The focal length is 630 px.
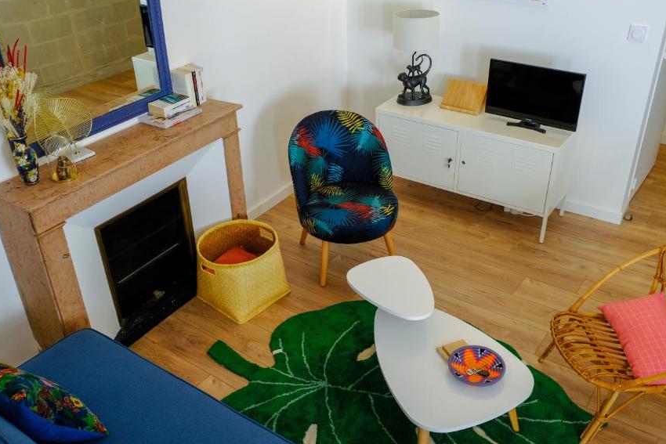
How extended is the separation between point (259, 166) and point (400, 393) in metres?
2.09

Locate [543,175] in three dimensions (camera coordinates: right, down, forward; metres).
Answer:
(1.19, -0.26, 3.55)

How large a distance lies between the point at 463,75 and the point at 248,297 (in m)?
2.05

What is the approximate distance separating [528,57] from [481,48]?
30 cm

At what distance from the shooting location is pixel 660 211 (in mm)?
4002

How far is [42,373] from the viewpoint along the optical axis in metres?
2.35

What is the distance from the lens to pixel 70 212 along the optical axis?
8.30ft

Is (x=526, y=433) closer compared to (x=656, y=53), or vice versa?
(x=526, y=433)

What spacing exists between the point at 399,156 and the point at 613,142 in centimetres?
128

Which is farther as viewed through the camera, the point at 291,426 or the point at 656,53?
the point at 656,53

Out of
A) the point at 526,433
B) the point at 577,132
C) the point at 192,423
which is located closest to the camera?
the point at 192,423

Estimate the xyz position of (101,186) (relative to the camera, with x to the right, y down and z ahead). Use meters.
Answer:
(-0.97, -0.15, 2.62)

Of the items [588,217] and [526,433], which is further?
[588,217]

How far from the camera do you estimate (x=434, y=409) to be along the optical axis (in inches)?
87.1

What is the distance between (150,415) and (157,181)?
122 centimetres

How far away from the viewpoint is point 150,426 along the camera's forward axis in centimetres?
214

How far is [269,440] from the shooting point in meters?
2.11

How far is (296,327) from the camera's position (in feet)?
10.2

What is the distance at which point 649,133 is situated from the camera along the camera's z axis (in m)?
3.94

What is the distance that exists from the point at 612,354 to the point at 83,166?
226 cm

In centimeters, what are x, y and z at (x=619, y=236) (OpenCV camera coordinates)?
(172, 9, 378)

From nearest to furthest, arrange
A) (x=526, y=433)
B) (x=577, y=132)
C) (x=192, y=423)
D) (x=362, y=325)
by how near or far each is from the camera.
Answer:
(x=192, y=423) < (x=526, y=433) < (x=362, y=325) < (x=577, y=132)

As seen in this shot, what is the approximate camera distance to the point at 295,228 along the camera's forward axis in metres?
3.98
